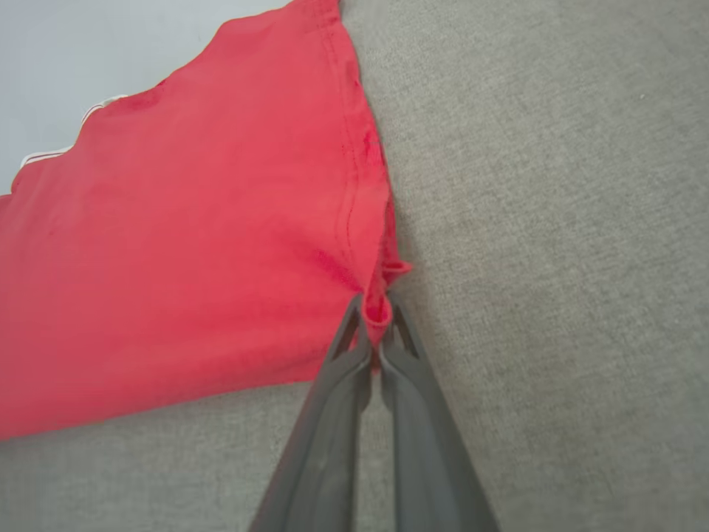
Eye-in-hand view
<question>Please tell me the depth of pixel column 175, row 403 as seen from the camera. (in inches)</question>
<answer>6.0 in</answer>
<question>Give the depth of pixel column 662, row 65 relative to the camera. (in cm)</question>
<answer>12.8 cm</answer>
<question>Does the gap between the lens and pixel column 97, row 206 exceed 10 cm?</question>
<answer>Yes</answer>
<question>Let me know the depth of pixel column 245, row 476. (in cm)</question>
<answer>12.3 cm</answer>
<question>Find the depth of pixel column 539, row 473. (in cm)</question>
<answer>8.8 cm</answer>
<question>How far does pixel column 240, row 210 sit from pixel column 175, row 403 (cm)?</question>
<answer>9.1 cm</answer>
